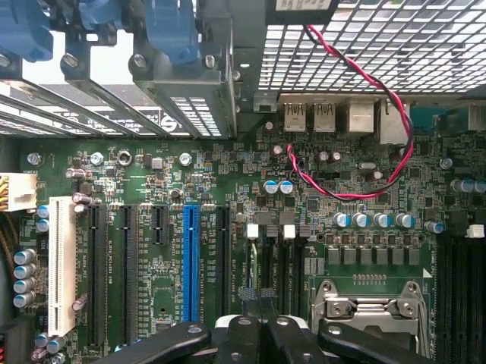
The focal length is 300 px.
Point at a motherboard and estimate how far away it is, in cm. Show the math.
Location: (181, 230)
Endpoints: (20, 241), (437, 234)
Size in pixels = √((437 - 20)² + (241 - 234)²) = 417 px
Actual size ≈ 27.7 cm
Depth = focal length × actual size / size in pixels = 300 × 27.7 / 417 = 19.9 cm
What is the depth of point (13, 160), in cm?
19.4
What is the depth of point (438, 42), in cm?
10.3
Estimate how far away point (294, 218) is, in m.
0.193
